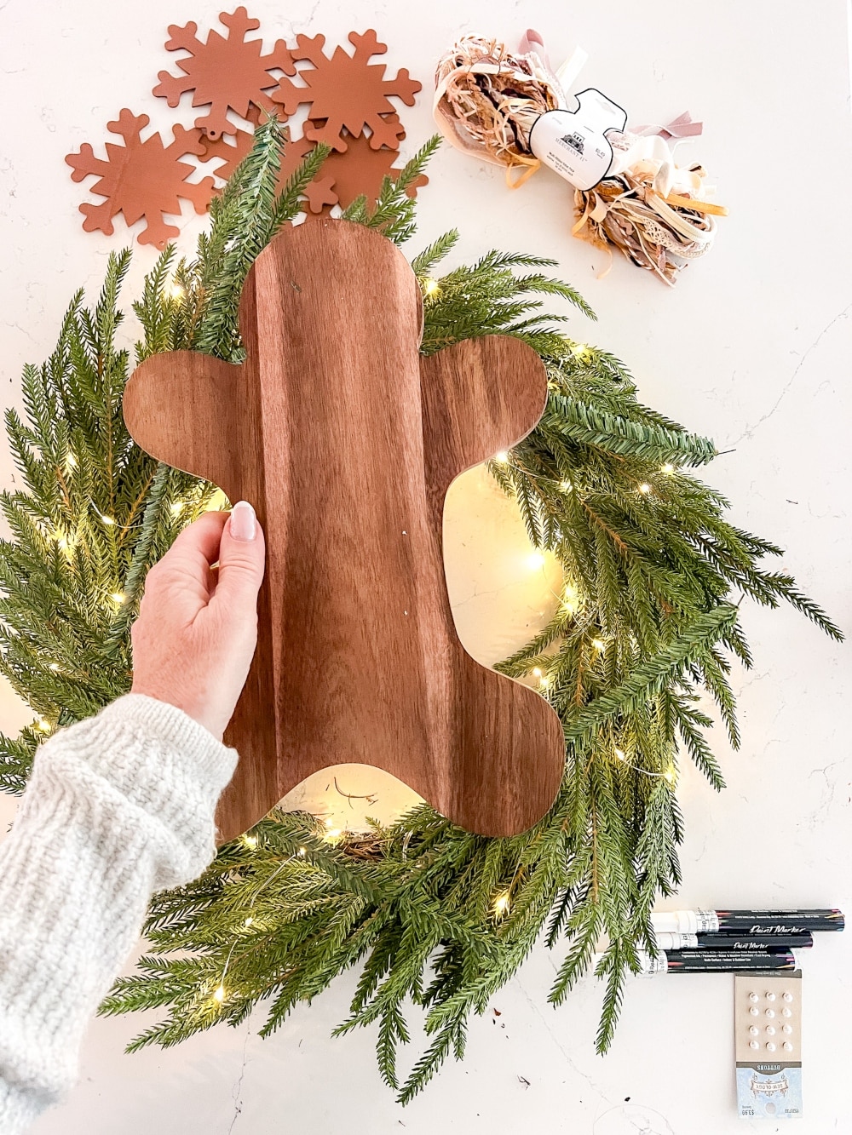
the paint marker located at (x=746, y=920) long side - 15 centimeters
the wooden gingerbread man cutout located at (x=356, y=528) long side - 35 centimeters
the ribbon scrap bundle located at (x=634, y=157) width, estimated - 9 centimeters
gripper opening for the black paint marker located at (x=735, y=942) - 1 centimeter
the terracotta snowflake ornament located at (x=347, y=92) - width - 10 centimeters
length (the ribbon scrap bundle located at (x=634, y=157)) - 24 centimeters
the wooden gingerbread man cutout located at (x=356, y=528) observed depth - 54 centimeters
